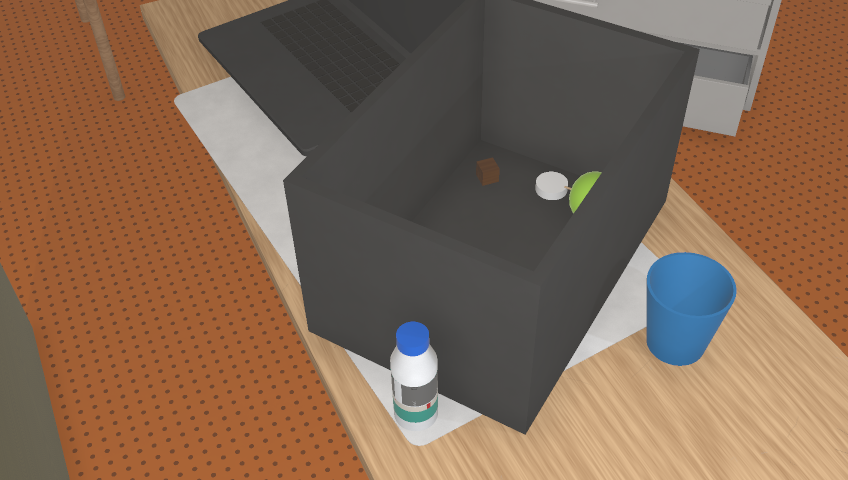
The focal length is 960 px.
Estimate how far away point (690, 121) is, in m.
2.179
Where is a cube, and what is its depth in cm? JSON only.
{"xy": [487, 171], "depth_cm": 117.1}
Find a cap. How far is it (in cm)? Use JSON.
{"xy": [551, 185], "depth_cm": 116.6}
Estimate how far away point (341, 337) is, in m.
1.007
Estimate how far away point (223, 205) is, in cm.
206.7
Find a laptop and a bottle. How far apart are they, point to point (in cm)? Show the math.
Laptop: at (320, 56), depth ~ 136.5 cm
Bottle: at (414, 378), depth ~ 88.3 cm
Offset across the image ~ 41.1 cm
Depth offset = 136.5 - 88.3 = 48.2 cm
Straight-line distance = sqrt(offset across the image**2 + depth offset**2) = sqrt(41.1**2 + 48.2**2) = 63.3 cm
